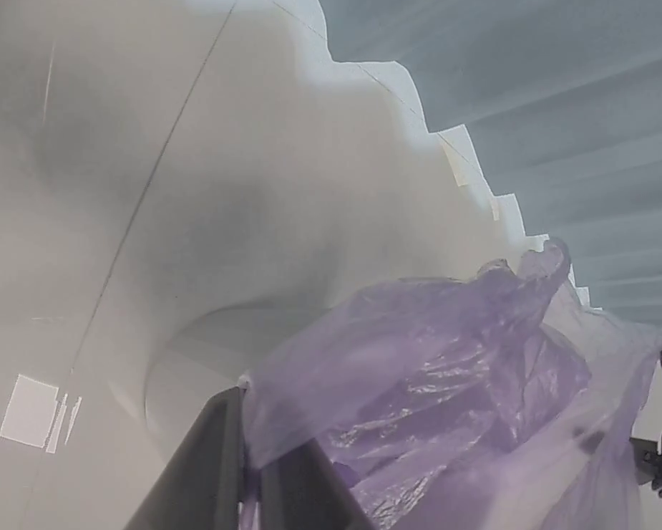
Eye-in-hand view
Q: Please identify which of pixel 265,3 and pixel 208,361 is nearest the camera. Reply in plain English.
A: Going with pixel 208,361.
Q: Please report the distance between the lens and pixel 137,142. (Unit: m) Reply in plain English.
A: Maybe 0.318 metres.
Q: Depth to pixel 16,438, please. (Unit: m) Reply in plain English.
A: Its depth is about 0.237 metres.
Q: Checking: how far is pixel 36,448 from my camera right now (m)? Reply in plain English.
A: 0.249 metres or so.
Q: Would you say pixel 173,220 lies more than 0.7 metres from where the camera is?
A: no
